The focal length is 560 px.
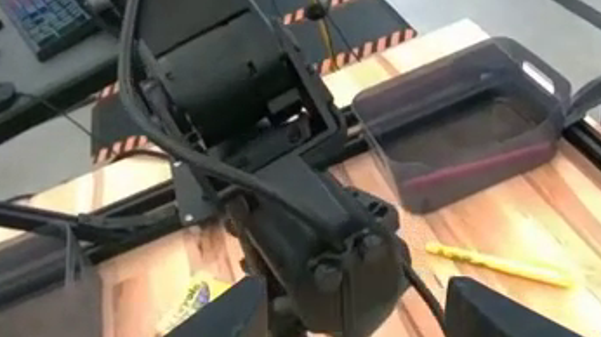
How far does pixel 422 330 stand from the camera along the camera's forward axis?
0.489 m

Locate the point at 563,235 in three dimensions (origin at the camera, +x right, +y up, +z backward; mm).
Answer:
(248, -64, -522)

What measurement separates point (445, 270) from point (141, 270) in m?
0.338

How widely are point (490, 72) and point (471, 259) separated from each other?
0.254 meters

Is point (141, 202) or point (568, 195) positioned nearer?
point (568, 195)

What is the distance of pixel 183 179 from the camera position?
2.265 feet

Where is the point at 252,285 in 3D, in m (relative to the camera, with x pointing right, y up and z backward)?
(-0.009, -0.021, -0.100)

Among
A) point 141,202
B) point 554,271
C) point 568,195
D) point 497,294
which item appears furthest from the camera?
point 141,202

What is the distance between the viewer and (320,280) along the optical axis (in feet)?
0.832

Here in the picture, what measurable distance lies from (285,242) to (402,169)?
0.305 m

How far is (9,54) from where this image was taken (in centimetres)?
102.7

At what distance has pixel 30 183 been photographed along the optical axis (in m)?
2.429

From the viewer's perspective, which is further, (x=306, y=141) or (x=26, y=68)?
(x=26, y=68)

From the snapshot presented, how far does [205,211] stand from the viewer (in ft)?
2.133

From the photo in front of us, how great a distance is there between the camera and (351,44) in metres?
2.535

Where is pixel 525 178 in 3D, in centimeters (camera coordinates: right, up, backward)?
(23.6, -1.1, -58.5)

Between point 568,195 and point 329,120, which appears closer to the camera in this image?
point 329,120

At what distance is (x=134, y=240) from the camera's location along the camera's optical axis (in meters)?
0.663

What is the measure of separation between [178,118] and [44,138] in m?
2.670

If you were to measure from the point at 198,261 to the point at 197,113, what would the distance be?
1.249ft

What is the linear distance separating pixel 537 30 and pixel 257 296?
2431mm

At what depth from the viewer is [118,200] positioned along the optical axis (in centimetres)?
70.9

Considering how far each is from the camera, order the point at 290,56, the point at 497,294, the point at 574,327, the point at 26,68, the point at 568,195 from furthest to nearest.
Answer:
the point at 26,68
the point at 568,195
the point at 574,327
the point at 290,56
the point at 497,294
